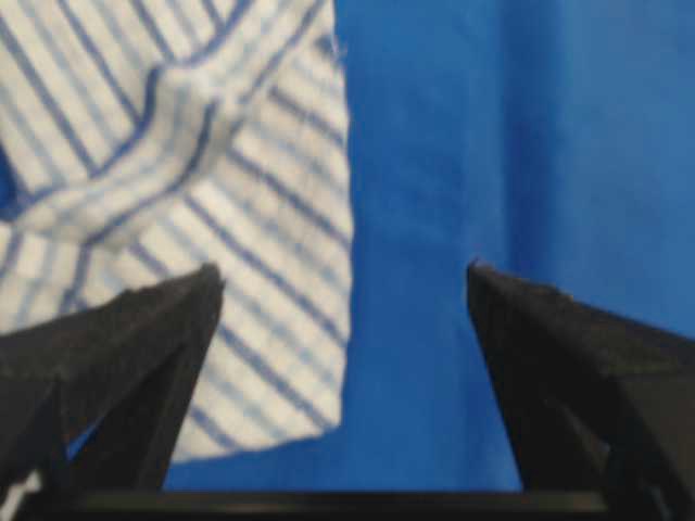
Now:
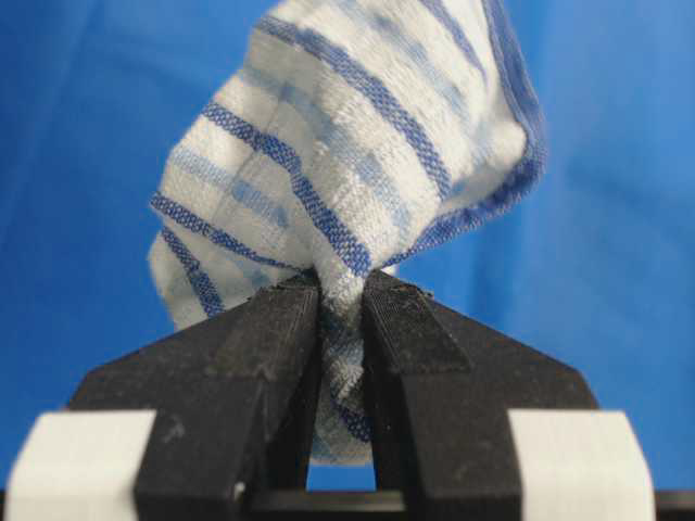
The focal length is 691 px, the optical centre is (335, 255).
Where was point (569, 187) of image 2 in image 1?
out of view
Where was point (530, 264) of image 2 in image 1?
[577, 66]
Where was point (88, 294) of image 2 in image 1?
out of view
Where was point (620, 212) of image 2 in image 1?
out of view
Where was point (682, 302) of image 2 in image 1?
out of view
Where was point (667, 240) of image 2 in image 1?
out of view
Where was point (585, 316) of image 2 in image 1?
[666, 128]
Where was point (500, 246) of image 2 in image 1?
[530, 48]
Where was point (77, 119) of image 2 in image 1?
out of view
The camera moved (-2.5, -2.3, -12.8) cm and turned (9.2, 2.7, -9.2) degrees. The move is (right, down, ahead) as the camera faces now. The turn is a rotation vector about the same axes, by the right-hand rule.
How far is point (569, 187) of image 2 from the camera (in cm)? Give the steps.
Same point in image 1: out of view, so can't triangulate
Depth by eye ~ 48.2 cm
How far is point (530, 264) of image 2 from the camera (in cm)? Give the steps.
Same point in image 1: (577, 66)
Lens distortion: small
Corrected for the turn = (577, 66) rotated by (-9.2, -2.7, 9.2) degrees = (553, 219)
Shift in y = 219 - 264 = -45 px
Pixels from centre = 219 - 255 = -36 px
Depth = (focal length * move down - pixels from centre * move ahead) / shift = (691 * (-2.3) - (-36) * (-12.8)) / (-45) = (-1589.3 - 460.8) / (-45) = -2050.1 / (-45) = 45.6 cm
